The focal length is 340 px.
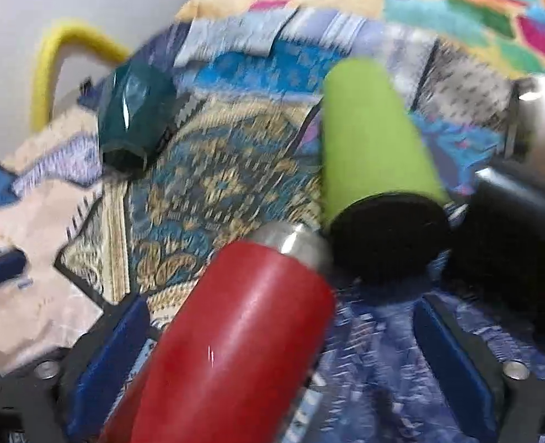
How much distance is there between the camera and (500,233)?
0.134m

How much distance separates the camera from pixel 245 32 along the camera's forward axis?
0.509m

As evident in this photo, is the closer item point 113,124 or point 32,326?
point 32,326

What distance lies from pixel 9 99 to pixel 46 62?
186 mm

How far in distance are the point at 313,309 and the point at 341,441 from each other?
0.216ft

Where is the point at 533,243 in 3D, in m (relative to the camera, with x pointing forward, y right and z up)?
(0.124, 0.121, -0.012)

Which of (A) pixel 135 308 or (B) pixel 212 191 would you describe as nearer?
(A) pixel 135 308

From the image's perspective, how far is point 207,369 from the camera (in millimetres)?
107

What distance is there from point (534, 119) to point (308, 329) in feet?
0.600

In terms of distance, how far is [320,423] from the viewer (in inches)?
5.35

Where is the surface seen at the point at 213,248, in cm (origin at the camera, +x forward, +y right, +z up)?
(21.1, -3.7, -1.7)

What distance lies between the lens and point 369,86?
8.29 inches

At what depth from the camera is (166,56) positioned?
62.8cm

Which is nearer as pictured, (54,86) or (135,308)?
(135,308)

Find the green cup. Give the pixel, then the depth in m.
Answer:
[372,140], 0.169 m

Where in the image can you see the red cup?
(218, 371)

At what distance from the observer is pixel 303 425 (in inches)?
5.39

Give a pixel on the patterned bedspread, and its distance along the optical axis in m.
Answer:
(201, 185), 0.256 m

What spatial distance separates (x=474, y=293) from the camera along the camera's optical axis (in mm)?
164

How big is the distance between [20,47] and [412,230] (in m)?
1.304
